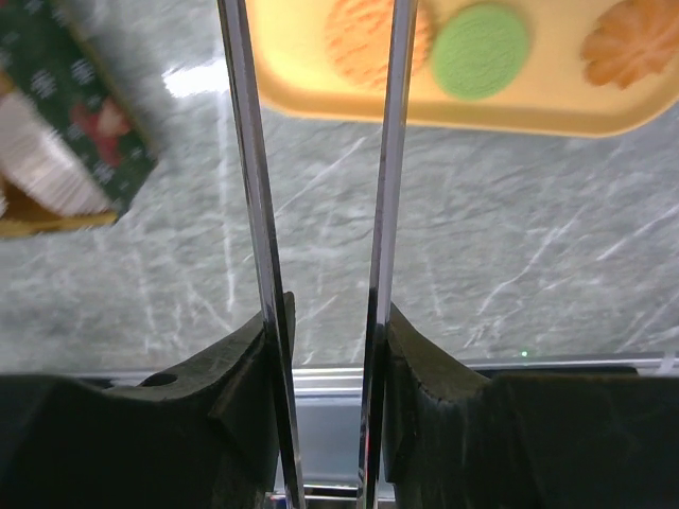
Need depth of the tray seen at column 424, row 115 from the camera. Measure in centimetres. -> about 22.1 cm
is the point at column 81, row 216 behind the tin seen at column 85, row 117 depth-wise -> yes
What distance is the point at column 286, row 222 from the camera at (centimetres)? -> about 30.1 cm
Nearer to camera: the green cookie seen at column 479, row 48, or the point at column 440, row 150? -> the green cookie seen at column 479, row 48
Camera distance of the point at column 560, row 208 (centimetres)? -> about 27.2 cm
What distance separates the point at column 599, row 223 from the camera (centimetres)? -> about 27.9 cm
